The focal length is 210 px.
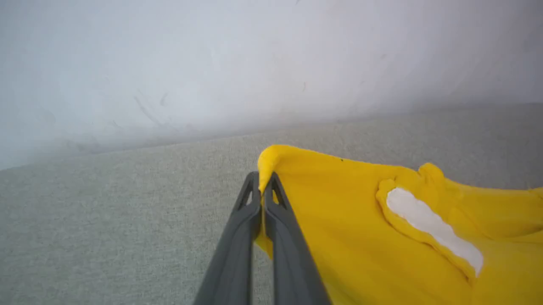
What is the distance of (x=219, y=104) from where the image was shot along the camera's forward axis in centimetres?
35.5

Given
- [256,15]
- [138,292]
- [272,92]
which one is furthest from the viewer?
[272,92]

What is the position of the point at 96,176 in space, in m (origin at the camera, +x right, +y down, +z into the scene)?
(-0.202, 0.033, 0.241)

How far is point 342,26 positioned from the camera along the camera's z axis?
276mm

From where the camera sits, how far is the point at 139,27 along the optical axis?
0.249 m

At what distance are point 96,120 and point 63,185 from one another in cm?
16.1

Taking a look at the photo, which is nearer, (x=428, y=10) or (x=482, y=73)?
(x=428, y=10)

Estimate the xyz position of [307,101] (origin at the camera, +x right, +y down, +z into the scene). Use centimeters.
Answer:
(6.6, -8.2, 37.0)

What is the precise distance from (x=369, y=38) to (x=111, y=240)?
0.387 m

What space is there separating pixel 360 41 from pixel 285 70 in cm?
11.3

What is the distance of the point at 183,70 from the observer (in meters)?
0.300

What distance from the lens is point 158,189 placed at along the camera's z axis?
231 mm

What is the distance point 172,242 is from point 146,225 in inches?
1.32

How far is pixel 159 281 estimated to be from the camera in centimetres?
16.9

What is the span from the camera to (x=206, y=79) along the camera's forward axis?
0.316 m

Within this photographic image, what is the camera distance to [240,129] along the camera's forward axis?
40.6cm

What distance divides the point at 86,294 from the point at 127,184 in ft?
0.355

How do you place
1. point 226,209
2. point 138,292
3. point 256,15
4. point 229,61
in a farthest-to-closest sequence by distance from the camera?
point 229,61
point 256,15
point 226,209
point 138,292

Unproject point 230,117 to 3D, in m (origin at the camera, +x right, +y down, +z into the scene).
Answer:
(-0.071, -0.054, 0.381)

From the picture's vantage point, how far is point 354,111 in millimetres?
404

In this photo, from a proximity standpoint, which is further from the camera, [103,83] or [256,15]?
[103,83]

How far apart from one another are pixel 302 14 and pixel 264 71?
0.091 meters
